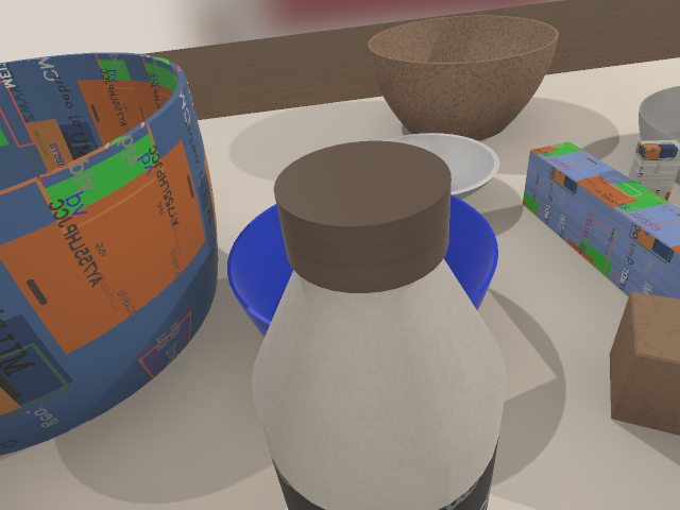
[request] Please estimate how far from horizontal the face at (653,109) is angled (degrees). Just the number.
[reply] 73
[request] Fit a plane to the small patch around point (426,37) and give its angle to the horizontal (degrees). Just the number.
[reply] 80
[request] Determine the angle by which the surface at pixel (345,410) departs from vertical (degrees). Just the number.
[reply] 27
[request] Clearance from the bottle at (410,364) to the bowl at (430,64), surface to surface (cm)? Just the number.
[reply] 29.3
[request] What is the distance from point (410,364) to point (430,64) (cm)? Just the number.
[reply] 34.4
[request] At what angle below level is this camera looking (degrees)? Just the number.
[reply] 36
